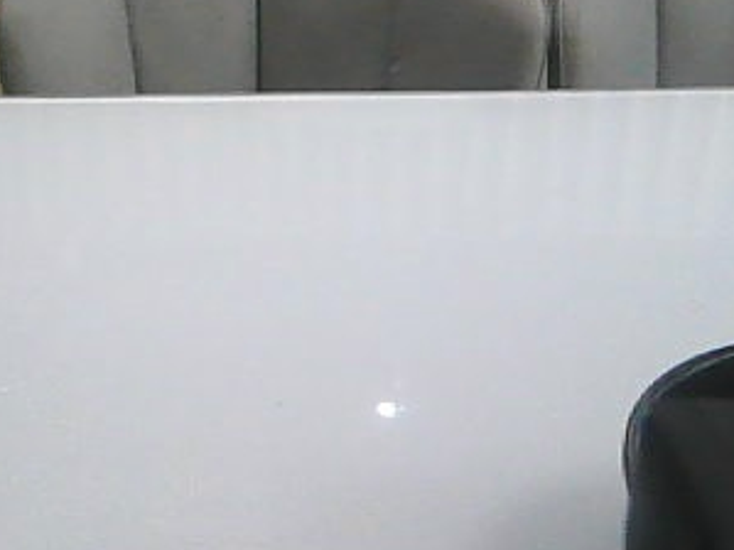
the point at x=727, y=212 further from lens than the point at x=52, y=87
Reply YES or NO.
NO.
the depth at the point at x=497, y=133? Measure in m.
0.821 meters.
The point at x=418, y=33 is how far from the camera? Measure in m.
1.116 meters.
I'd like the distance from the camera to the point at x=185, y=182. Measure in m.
0.739 meters.
